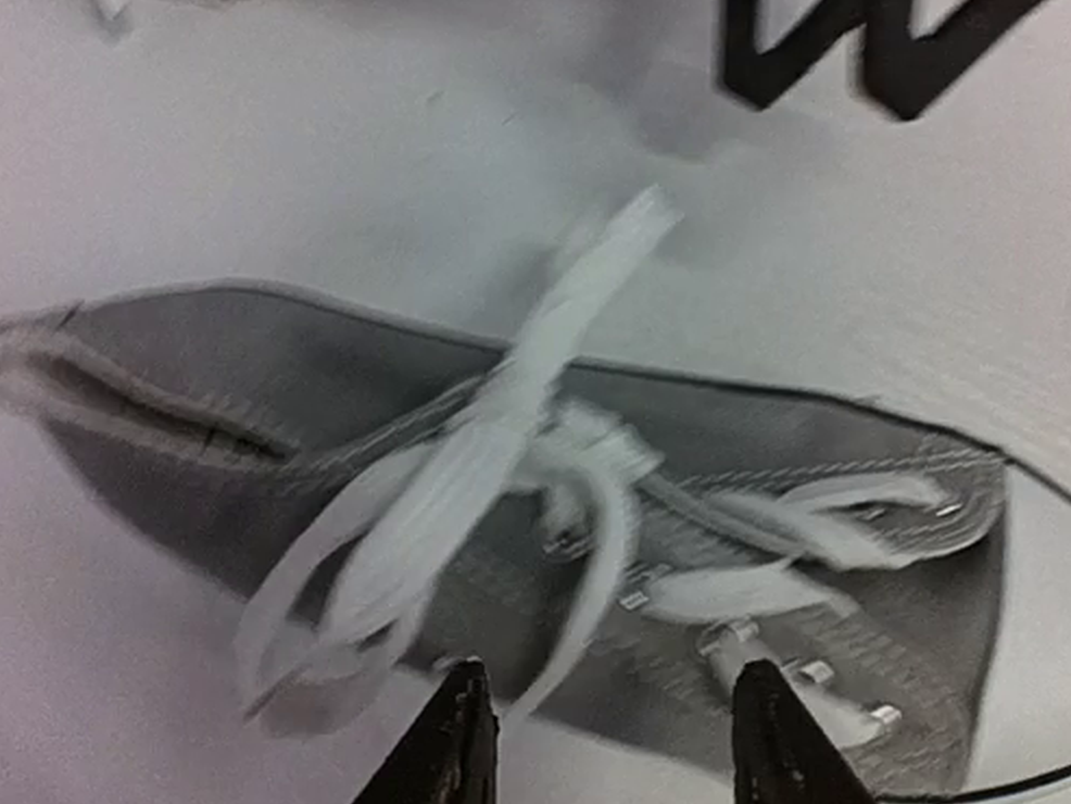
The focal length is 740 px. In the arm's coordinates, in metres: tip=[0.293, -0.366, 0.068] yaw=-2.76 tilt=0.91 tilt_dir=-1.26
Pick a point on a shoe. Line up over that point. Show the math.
Shoe: pixel (613, 533)
Going straight down, the gripper lands at: (613, 681)
Offset right in the picture ≈ -0.001 m
Offset up in the picture ≈ 0.024 m
Picture right, in the arm's axes = (cos(yaw), sin(yaw)) = (cos(-2.76), sin(-2.76)) = (-0.928, -0.372)
Picture up, in the arm's axes = (-sin(yaw), cos(yaw)) = (0.372, -0.928)
Move = offset right * picture right + offset up * picture up = -0.001 * (-0.928, -0.372) + 0.024 * (0.372, -0.928) = (0.010, -0.022) m
New position = tip + move = (0.293, -0.366) + (0.010, -0.022) = (0.303, -0.388) m
Length of the move = sqrt(0.010^2 + (-0.022)^2) = 0.024 m
Lined up before moving (within 0.02 m)? 0.024 >= 0.02, so no
